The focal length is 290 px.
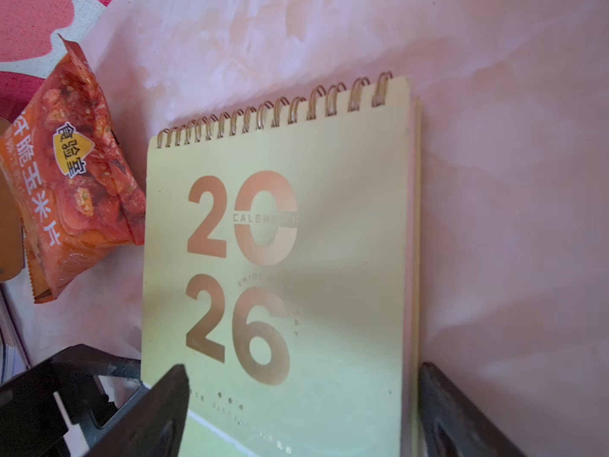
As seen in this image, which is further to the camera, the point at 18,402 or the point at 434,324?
the point at 18,402

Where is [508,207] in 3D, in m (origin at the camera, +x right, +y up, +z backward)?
(0.060, 0.006, -0.086)

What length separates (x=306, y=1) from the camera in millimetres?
121

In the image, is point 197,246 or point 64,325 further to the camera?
point 64,325

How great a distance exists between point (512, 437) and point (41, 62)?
48.2 centimetres

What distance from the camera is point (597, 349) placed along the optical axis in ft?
0.253

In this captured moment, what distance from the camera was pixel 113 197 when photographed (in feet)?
0.552

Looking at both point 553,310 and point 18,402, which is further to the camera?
point 18,402

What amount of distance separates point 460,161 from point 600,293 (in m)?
0.047

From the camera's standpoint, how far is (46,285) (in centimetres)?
20.8

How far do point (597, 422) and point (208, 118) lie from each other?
0.168m

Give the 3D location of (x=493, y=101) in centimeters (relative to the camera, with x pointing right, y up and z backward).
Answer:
(5.7, 3.6, -8.7)

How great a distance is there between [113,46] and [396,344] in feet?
0.871

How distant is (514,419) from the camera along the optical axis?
3.43 inches

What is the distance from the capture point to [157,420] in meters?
0.080

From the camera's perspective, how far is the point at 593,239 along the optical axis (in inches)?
3.02

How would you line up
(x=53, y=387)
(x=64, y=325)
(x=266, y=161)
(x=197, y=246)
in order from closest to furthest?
(x=266, y=161) < (x=197, y=246) < (x=53, y=387) < (x=64, y=325)

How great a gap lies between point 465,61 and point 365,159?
43 millimetres

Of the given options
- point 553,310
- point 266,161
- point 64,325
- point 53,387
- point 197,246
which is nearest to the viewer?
point 553,310

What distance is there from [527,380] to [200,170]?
0.139 m

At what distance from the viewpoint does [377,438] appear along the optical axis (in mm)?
89

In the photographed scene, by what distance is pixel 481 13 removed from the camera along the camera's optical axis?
0.088 meters

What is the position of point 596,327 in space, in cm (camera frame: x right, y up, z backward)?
(7.6, -2.4, -7.7)
